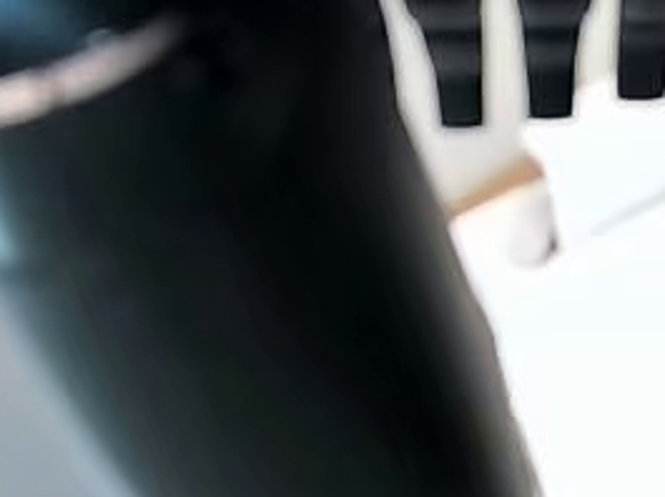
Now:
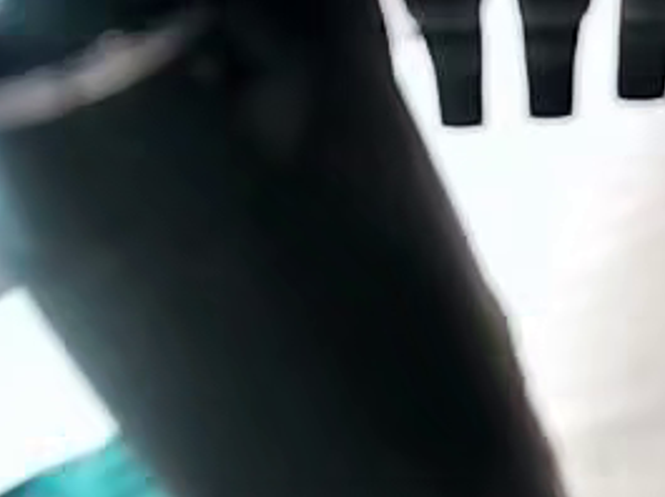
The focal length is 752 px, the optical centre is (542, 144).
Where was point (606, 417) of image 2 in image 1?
out of view
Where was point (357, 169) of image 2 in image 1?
on the gripper
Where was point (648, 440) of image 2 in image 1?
out of view
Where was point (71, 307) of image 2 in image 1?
on the gripper
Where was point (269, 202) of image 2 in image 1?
on the gripper
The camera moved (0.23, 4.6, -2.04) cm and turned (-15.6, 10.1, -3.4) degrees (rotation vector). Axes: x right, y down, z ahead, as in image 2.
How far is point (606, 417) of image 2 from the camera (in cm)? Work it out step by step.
Same point in image 1: out of view, so can't triangulate
Estimated depth ≈ 34.1 cm
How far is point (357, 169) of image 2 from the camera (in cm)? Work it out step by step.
Same point in image 1: it moves with the camera, so can't triangulate
Estimated depth ≈ 6.5 cm
